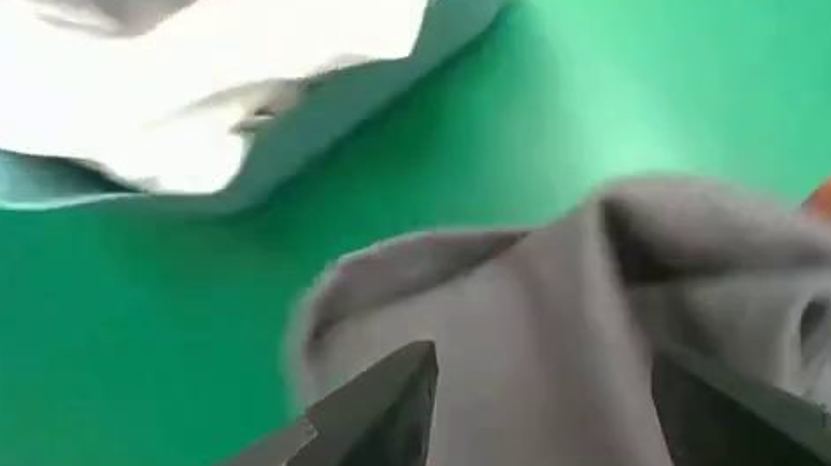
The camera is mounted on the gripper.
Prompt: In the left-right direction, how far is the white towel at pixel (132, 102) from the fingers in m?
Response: Left 0.173 meters.

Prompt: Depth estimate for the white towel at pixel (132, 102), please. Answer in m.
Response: 0.247 meters.

